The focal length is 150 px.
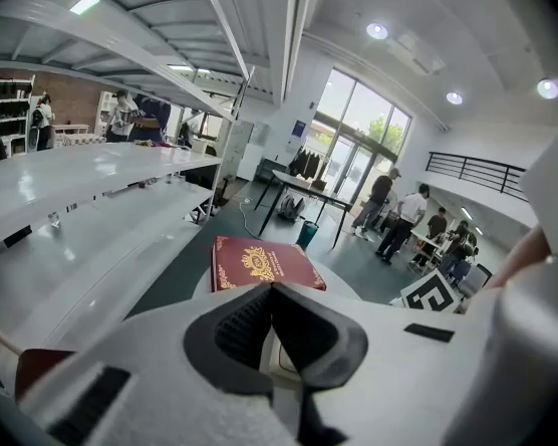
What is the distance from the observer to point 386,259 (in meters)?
2.575

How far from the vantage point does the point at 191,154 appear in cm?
104.3

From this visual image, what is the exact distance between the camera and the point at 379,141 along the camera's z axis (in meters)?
4.357

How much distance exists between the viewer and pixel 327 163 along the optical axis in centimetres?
468.1

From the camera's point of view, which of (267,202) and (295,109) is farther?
(295,109)

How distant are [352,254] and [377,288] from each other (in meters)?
0.732

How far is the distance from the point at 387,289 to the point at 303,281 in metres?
2.158

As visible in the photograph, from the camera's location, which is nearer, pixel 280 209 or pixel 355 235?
pixel 280 209

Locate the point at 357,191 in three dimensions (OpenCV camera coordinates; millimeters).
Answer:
(2834, -1089, 5041)

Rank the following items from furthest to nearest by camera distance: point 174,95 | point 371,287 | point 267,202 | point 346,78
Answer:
point 346,78
point 267,202
point 371,287
point 174,95

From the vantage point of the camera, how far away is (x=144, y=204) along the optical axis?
32.96 inches

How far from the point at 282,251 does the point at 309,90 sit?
5132 mm

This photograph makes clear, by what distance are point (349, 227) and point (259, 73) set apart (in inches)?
168.49

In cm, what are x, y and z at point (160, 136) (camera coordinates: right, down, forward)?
(-123.4, -88.7, 114.8)

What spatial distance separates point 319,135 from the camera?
13.963ft

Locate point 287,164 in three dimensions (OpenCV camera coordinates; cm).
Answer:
(27.6, -179.7, 440.9)

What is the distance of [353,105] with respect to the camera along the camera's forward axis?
3.878 metres

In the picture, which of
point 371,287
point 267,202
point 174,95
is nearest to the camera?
point 174,95

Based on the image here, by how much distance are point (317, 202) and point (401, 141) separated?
13.532 ft

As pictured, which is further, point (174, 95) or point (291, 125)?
point (291, 125)

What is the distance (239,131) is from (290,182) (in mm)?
3137

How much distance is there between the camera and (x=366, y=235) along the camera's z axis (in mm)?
3484

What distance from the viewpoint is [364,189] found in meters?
4.991
